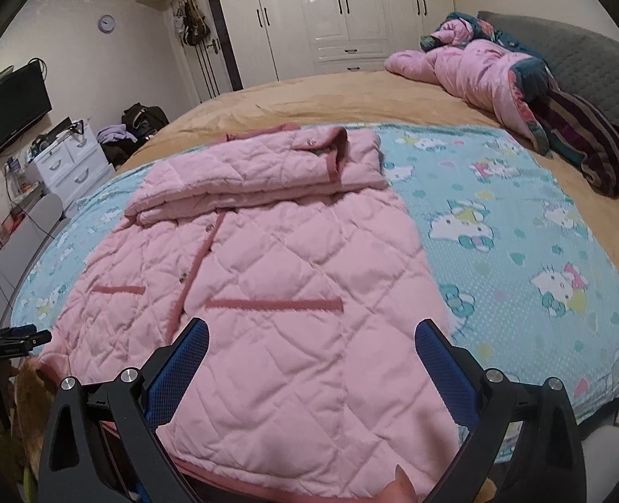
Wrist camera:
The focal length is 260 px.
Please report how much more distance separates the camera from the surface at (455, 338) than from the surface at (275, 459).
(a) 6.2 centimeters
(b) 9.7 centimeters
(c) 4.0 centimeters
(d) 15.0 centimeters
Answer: (a)
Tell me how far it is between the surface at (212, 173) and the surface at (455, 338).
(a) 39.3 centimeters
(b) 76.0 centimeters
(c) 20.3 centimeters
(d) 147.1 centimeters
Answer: (a)
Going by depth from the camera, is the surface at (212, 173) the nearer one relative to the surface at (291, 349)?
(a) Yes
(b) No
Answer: (b)
